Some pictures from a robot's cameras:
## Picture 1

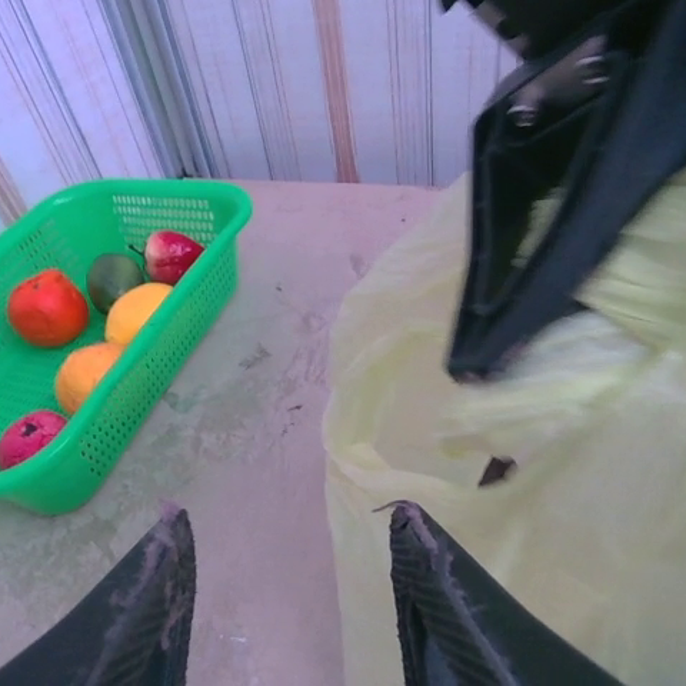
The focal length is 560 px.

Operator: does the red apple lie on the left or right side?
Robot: left
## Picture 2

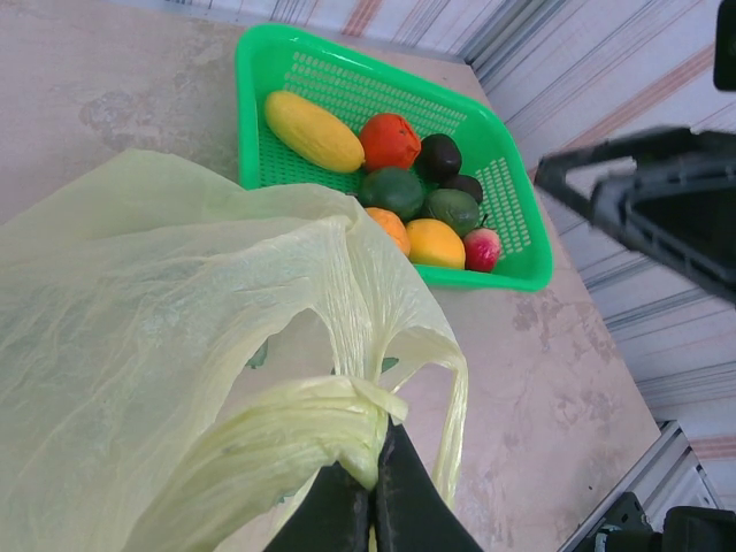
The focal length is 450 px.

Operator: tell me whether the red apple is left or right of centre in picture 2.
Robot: right
